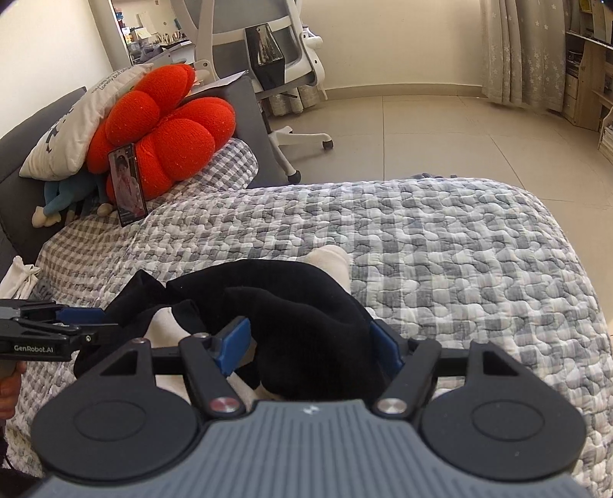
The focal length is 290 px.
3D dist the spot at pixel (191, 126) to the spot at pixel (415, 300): 21.0 inches
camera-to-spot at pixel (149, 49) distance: 38.5 inches
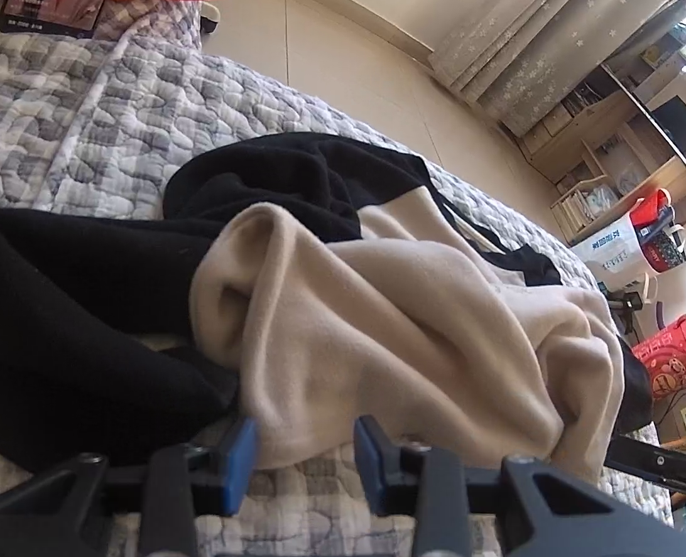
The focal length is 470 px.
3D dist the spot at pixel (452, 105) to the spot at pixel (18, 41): 84.2 inches
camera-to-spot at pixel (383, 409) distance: 7.3 inches
